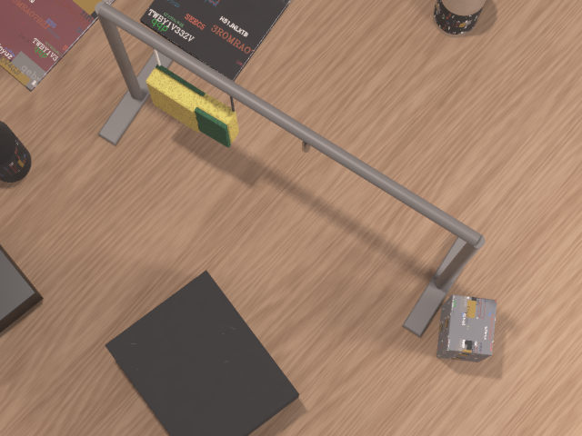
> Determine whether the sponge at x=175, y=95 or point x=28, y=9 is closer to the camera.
sponge at x=175, y=95
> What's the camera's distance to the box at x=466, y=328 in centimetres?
181
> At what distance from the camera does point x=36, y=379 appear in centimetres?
193
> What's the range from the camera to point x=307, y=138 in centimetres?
158
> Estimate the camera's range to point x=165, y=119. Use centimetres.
199
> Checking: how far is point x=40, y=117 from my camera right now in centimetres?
199
